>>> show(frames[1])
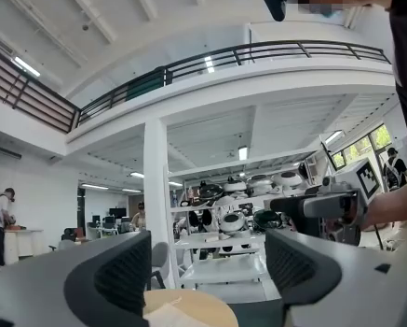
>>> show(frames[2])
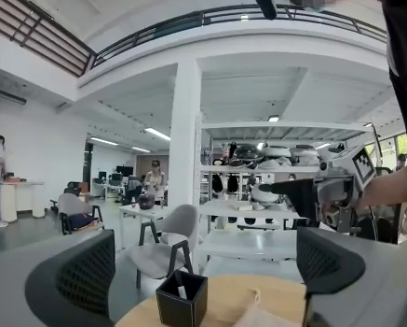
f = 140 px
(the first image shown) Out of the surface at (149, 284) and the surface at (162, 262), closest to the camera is the surface at (149, 284).
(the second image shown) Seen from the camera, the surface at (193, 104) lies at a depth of 1.36 m.
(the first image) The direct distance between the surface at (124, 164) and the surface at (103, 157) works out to 0.76 m.
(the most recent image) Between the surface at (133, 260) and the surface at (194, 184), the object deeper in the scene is the surface at (194, 184).
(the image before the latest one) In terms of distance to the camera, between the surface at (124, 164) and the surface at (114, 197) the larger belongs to the surface at (114, 197).
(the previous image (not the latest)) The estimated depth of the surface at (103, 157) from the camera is 3.38 m.
